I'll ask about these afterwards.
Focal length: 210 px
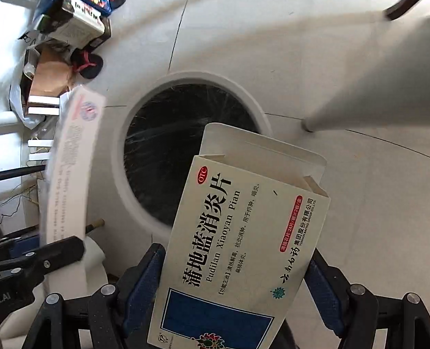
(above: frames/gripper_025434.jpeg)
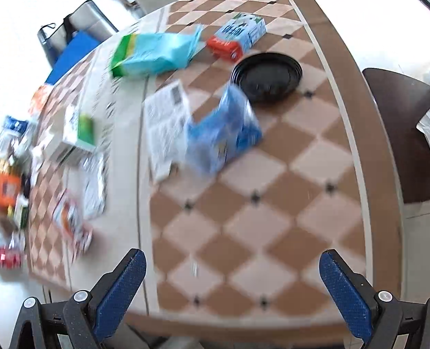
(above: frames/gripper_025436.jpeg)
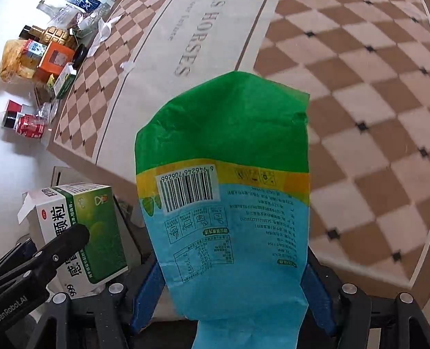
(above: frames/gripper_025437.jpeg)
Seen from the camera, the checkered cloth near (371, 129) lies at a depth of 175 mm.
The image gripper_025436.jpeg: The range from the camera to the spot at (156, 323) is 237 mm.
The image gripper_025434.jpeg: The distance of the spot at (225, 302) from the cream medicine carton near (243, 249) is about 31 mm.
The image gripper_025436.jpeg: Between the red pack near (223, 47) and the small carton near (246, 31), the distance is 44 mm.
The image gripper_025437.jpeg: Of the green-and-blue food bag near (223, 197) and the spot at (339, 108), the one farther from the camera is the spot at (339, 108).
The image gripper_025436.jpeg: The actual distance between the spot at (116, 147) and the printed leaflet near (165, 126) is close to 101 mm.
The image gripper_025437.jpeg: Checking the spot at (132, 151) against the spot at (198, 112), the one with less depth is the spot at (198, 112).
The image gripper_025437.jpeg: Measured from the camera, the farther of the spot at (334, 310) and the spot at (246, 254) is the spot at (246, 254).
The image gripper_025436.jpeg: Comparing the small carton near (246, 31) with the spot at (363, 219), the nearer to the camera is the spot at (363, 219).
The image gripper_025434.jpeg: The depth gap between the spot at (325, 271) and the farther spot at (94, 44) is 525 mm.
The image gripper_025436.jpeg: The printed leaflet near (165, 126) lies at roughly 291 mm from the camera.
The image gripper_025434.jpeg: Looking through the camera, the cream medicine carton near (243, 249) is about 95 mm away.
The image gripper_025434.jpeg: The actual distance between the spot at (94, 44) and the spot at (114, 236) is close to 731 mm.
